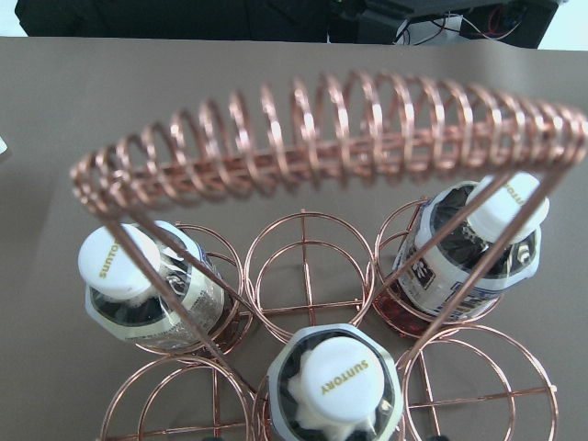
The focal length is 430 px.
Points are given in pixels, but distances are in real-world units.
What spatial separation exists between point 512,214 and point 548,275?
10.09 inches

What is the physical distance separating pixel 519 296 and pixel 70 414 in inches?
15.65

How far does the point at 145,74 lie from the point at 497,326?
1.497 ft

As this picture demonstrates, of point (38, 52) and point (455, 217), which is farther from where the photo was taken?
point (38, 52)

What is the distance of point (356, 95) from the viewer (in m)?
0.479

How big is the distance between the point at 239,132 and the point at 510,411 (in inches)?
13.83

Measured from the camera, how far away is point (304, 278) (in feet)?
1.286

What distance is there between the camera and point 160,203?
0.278ft

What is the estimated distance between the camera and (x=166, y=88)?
48.9 centimetres

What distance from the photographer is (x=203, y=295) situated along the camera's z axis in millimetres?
224

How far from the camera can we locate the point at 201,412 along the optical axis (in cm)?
34.8

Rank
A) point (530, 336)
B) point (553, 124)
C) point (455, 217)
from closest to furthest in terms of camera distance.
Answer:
point (553, 124), point (455, 217), point (530, 336)

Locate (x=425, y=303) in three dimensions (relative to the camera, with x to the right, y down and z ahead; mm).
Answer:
(80, 49, 259)

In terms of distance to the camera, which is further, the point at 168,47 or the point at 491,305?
the point at 168,47

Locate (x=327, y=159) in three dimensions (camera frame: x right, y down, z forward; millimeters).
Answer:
(6, -12, 79)

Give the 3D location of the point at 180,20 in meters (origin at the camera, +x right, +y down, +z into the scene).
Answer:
(-0.147, -0.261, 0.550)

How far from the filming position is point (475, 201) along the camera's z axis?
0.152 m

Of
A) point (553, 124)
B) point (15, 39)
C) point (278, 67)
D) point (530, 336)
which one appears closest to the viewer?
point (553, 124)

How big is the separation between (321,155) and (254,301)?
24.7cm

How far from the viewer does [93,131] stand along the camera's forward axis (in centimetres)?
46.7

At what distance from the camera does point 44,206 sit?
430 mm

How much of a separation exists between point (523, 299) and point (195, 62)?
42.9 cm
